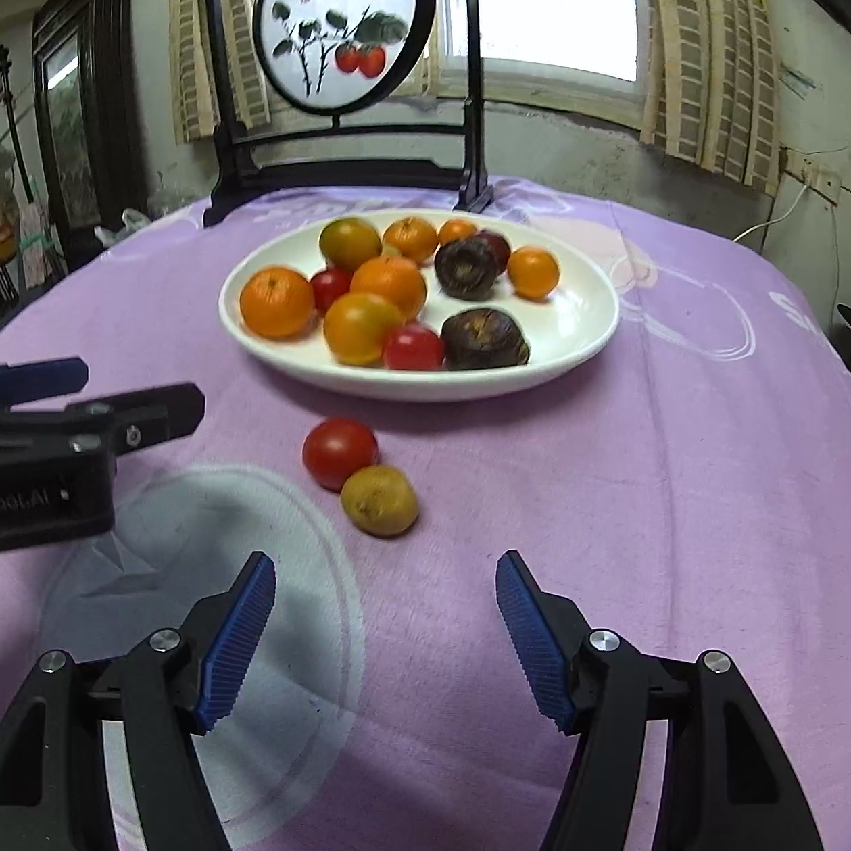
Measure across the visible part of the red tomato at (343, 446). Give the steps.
Real size: about 3.1 cm
Opposite edges: (309, 474), (369, 427)
Size in the image = sqrt((369 - 309)^2 + (474 - 427)^2) = 76 px
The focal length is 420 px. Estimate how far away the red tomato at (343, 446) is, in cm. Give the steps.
Distance = focal length * real size / size in the image = 420 * 3.1 / 76 = 17.1 cm
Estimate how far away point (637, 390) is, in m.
0.20
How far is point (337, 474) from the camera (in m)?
0.17
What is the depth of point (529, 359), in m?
0.22
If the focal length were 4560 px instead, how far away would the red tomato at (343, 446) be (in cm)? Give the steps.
Distance = focal length * real size / size in the image = 4560 * 3.1 / 76 = 186.0 cm
